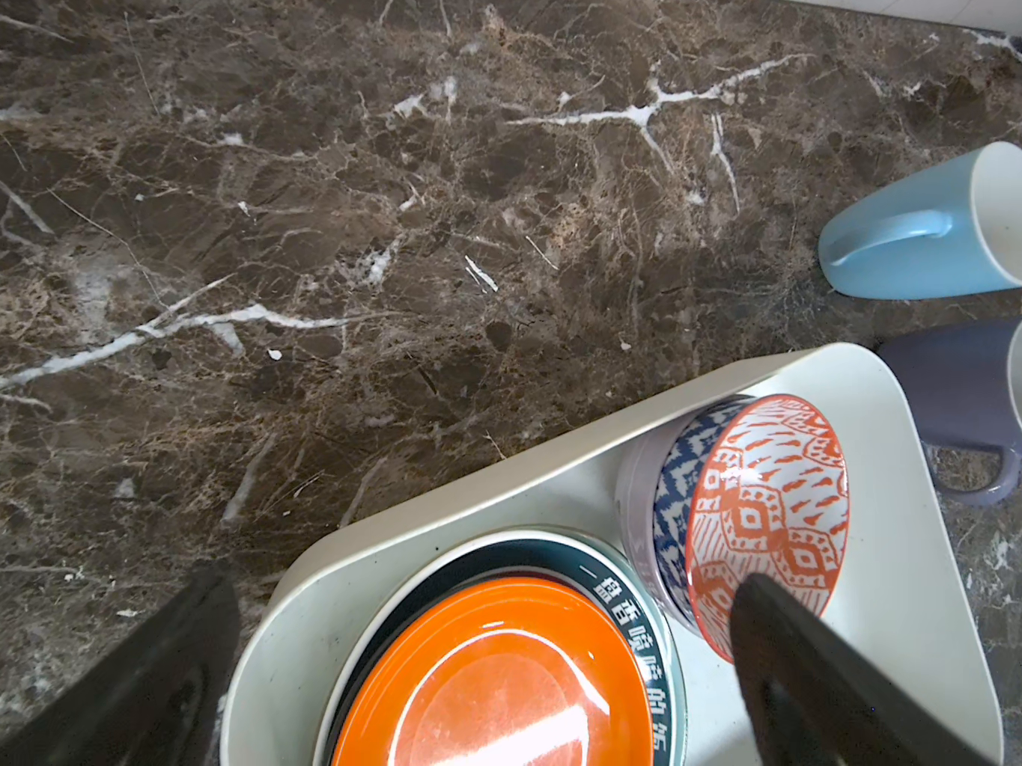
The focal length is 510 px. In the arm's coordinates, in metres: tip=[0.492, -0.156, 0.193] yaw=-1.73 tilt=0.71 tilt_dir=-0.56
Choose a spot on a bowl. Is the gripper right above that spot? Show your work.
Bowl: pixel (561, 555)
Spot straight below the gripper: (368, 484)
Gap right in the image ~ 0.093 m
Gap up in the image ~ -0.033 m
Image right, in the arm's axes = (cos(yaw), sin(yaw)) = (cos(-1.73), sin(-1.73)) = (-0.159, -0.987)
Image up, in the arm's axes = (-sin(yaw), cos(yaw)) = (0.987, -0.159)
Move = gap right * image right + gap up * image up = 0.093 * (-0.159, -0.987) + (-0.033) * (0.987, -0.159) = (-0.047, -0.087) m
New position = tip + move = (0.492, -0.156) + (-0.047, -0.087) = (0.445, -0.243) m
Length of the move = sqrt((-0.047)**2 + (-0.087)**2) = 0.099 m
Lined up (within 0.02 m)? 0.099 >= 0.02, so no
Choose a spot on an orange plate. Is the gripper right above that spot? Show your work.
Orange plate: pixel (507, 680)
Spot straight below the gripper: (368, 484)
Gap right in the image ~ 0.060 m
Gap up in the image ~ -0.078 m
Image right, in the arm's axes = (cos(yaw), sin(yaw)) = (cos(-1.73), sin(-1.73)) = (-0.159, -0.987)
Image up, in the arm's axes = (-sin(yaw), cos(yaw)) = (0.987, -0.159)
Move = gap right * image right + gap up * image up = 0.060 * (-0.159, -0.987) + (-0.078) * (0.987, -0.159) = (-0.087, -0.047) m
New position = tip + move = (0.492, -0.156) + (-0.087, -0.047) = (0.405, -0.203) m
Length of the move = sqrt((-0.087)**2 + (-0.047)**2) = 0.099 m
Lined up (within 0.02 m)? 0.099 >= 0.02, so no
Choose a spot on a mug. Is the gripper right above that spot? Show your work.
Mug: pixel (956, 231)
Spot straight below the gripper: (368, 484)
Gap right in the image ~ 0.320 m
Gap up in the image ~ 0.129 m
Image right, in the arm's axes = (cos(yaw), sin(yaw)) = (cos(-1.73), sin(-1.73)) = (-0.159, -0.987)
Image up, in the arm's axes = (-sin(yaw), cos(yaw)) = (0.987, -0.159)
Move = gap right * image right + gap up * image up = 0.320 * (-0.159, -0.987) + 0.129 * (0.987, -0.159) = (0.076, -0.336) m
New position = tip + move = (0.492, -0.156) + (0.076, -0.336) = (0.568, -0.492) m
Length of the move = sqrt(0.076**2 + (-0.336)**2) = 0.344 m
Lined up (within 0.02 m)? 0.344 >= 0.02, so no
